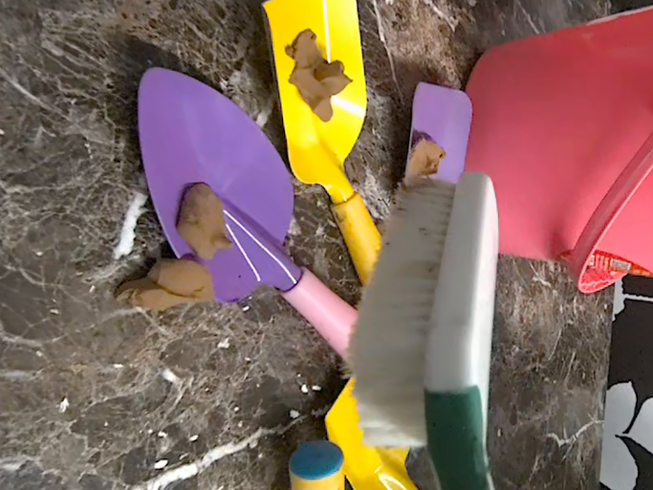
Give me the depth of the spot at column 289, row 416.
342 mm
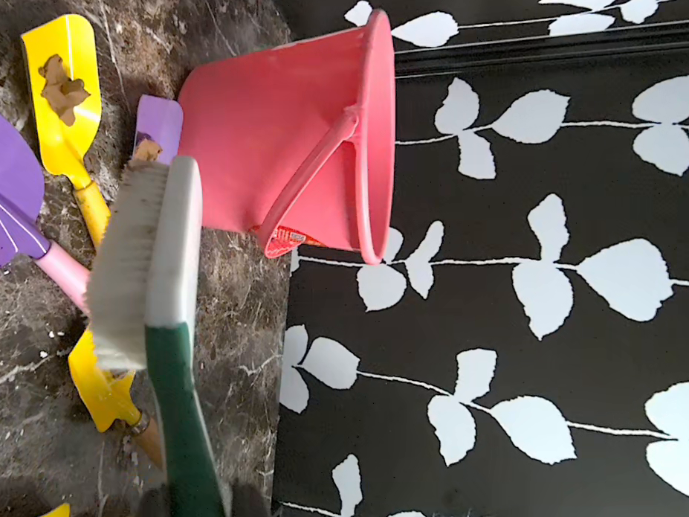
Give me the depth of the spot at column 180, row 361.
107 mm
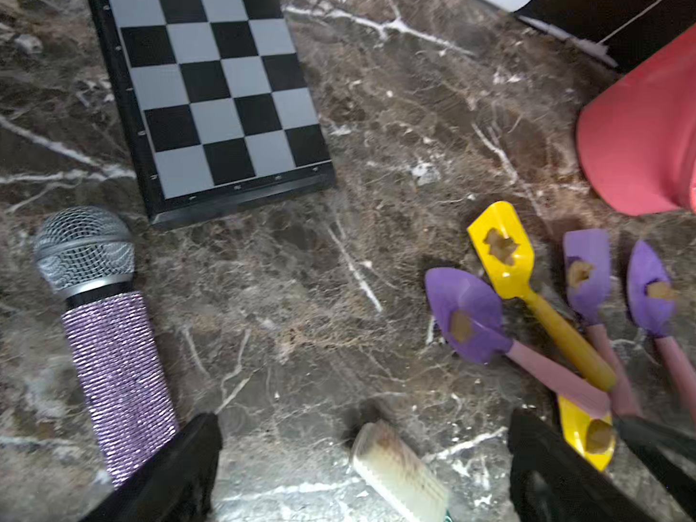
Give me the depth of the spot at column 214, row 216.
256 mm
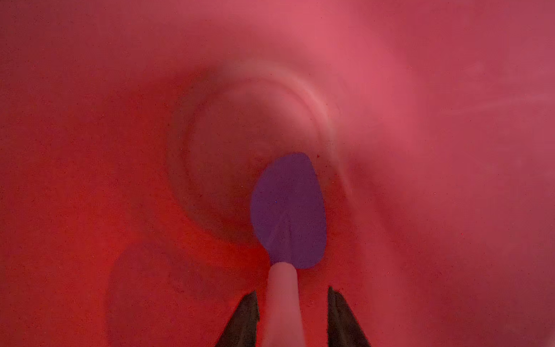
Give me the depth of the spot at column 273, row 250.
151 mm
